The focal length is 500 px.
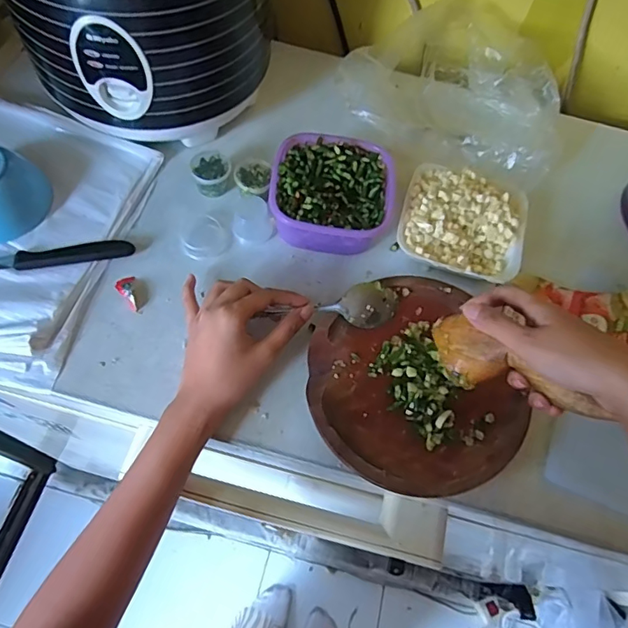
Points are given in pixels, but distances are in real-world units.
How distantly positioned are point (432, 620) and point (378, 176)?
1.20 m

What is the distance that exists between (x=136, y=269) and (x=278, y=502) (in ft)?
0.84

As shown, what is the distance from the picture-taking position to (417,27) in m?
0.61

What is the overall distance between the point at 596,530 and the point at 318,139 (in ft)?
1.45

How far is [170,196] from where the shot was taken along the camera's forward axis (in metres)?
0.53

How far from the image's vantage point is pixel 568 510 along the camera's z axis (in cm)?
42.7

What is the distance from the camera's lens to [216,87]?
0.50 meters

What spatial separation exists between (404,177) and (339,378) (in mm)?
231

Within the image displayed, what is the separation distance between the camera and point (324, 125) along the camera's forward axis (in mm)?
566

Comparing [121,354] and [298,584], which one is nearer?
[121,354]

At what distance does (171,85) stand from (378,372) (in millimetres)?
330

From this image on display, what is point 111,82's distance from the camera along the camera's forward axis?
465 mm

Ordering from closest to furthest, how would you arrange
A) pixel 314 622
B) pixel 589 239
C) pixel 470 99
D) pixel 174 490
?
1. pixel 174 490
2. pixel 589 239
3. pixel 470 99
4. pixel 314 622

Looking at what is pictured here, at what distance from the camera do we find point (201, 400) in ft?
1.30

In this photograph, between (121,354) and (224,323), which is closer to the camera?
(224,323)

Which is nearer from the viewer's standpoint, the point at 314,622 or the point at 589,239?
the point at 589,239

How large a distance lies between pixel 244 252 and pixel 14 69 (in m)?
0.37

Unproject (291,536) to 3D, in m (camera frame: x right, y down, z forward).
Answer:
(-0.053, 0.523, 1.176)

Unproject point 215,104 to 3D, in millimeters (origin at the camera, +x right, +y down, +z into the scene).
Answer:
(-102, -218, 520)

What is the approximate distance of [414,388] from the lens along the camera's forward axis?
0.44 m

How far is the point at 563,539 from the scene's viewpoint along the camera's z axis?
427 millimetres

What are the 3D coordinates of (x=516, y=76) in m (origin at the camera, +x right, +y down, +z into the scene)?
(0.228, -0.267, 0.561)

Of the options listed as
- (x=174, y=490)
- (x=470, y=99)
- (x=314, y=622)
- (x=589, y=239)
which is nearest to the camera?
(x=174, y=490)
